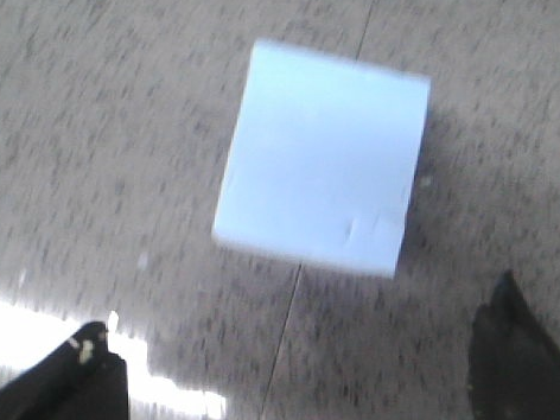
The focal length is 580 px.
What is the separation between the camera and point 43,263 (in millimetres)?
234

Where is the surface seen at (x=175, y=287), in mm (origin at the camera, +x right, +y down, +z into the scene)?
(-42, 31, 236)

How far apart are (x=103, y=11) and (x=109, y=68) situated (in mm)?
25

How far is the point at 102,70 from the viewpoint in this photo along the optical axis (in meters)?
0.245

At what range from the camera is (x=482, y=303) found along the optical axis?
0.796 feet

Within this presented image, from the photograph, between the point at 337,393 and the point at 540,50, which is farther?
the point at 540,50

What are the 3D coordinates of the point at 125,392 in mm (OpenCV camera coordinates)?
(-30, 36, 116)

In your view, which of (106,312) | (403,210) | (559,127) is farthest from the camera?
(559,127)

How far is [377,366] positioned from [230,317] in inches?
2.46

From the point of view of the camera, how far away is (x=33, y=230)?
0.773ft

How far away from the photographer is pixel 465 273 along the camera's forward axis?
0.244 m

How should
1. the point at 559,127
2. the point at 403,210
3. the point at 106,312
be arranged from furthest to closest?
the point at 559,127 > the point at 106,312 > the point at 403,210

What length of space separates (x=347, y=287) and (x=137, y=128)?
10.9 centimetres

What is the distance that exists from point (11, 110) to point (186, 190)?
0.256ft

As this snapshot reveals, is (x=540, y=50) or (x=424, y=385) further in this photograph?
(x=540, y=50)

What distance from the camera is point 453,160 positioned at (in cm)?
25.0

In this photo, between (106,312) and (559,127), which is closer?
(106,312)

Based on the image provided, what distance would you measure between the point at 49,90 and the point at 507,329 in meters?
0.205

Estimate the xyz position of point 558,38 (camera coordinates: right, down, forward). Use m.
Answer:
(0.123, -0.076, 0.259)

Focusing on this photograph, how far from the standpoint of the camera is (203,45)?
25.0 centimetres

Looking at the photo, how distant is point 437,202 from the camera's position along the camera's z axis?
0.810 feet

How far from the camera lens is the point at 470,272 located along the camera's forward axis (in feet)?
0.800
